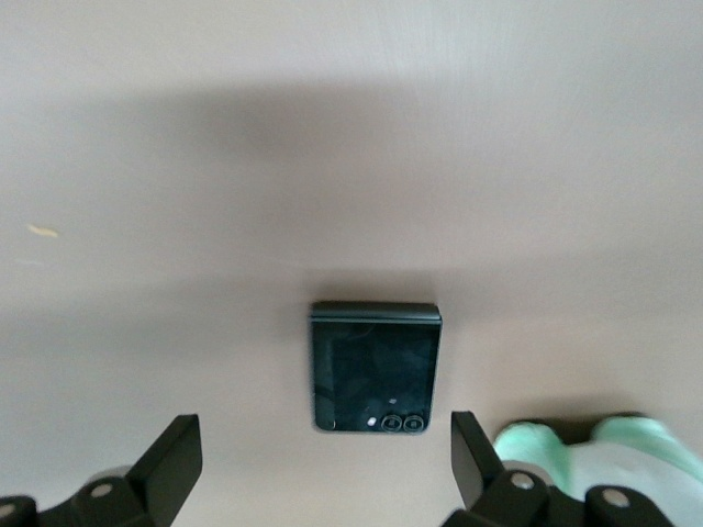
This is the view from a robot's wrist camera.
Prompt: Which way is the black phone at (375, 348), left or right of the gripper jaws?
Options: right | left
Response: right

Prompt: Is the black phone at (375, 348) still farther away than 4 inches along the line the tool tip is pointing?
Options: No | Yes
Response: No

